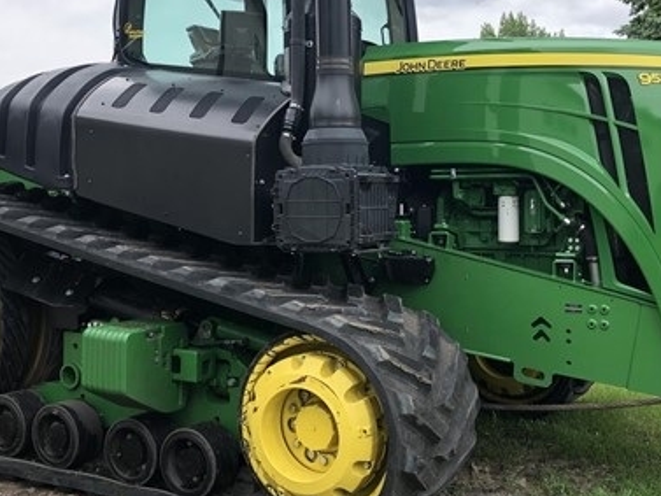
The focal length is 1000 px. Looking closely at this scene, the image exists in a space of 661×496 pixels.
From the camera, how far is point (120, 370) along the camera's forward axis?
464 centimetres

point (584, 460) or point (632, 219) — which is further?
point (584, 460)

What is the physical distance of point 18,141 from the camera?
5305 millimetres

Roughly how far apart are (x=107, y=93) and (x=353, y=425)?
7.07 ft

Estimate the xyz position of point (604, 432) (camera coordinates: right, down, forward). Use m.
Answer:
(1.69, 1.14, 6.18)

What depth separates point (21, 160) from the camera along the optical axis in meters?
5.30

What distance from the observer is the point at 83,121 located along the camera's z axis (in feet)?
16.2

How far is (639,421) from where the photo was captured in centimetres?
653

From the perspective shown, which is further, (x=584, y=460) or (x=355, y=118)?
(x=584, y=460)

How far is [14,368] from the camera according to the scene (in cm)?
537

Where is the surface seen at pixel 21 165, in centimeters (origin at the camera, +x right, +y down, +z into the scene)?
(-161, -43, 530)

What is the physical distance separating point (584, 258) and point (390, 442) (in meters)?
1.45

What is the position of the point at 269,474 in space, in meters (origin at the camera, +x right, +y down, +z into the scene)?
(-0.26, 0.95, 4.23)

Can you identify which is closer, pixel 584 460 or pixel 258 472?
pixel 258 472

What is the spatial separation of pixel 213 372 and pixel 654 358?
2051mm

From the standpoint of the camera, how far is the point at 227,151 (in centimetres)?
445

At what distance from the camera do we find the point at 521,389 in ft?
21.0

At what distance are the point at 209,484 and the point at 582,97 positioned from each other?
2433mm

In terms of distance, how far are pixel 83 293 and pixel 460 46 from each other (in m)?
2.31

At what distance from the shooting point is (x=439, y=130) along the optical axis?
495 cm

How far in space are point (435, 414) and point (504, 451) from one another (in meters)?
1.87
